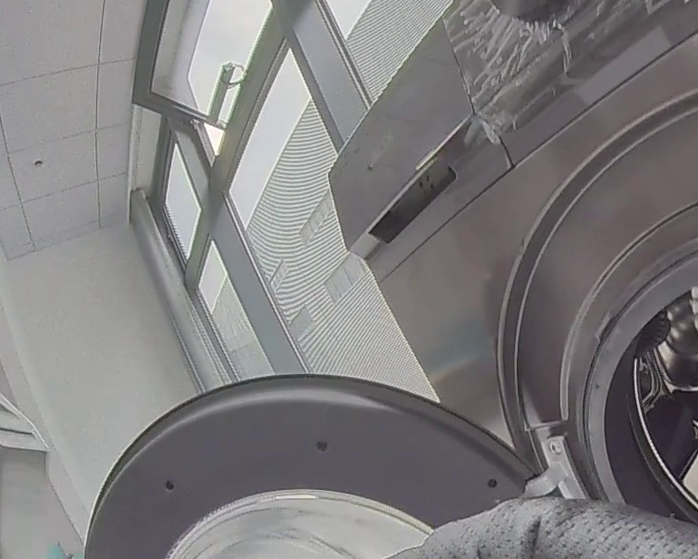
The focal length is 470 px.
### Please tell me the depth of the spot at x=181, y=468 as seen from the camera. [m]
approx. 0.362 m

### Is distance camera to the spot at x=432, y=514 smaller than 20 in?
yes

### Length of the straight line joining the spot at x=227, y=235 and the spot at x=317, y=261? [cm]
approx. 90.6 cm

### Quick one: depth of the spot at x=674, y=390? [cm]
approx. 50.2 cm

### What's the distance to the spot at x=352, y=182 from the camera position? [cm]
approx. 42.9 cm

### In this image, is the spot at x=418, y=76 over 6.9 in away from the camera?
yes

